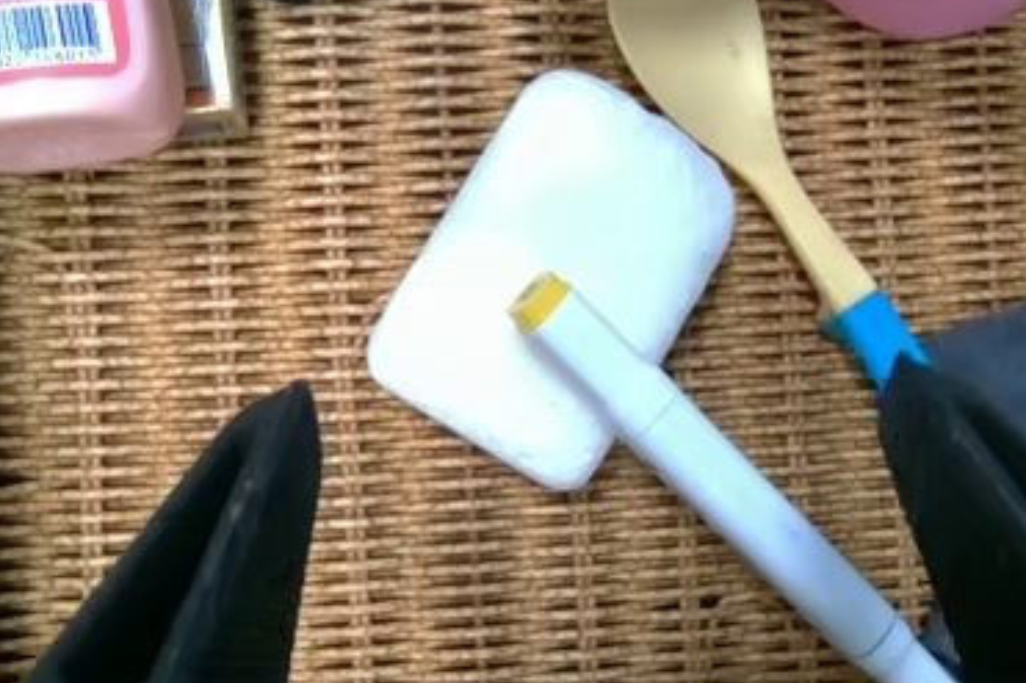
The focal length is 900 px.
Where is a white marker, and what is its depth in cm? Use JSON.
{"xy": [737, 501], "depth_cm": 20.0}
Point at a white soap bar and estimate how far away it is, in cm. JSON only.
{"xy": [601, 197], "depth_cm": 19.5}
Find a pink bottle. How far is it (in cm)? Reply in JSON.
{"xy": [20, 48], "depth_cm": 16.0}
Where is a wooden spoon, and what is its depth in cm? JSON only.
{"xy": [725, 76], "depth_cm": 22.1}
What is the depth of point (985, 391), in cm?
22.6
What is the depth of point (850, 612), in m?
0.209
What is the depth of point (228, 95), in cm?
19.8
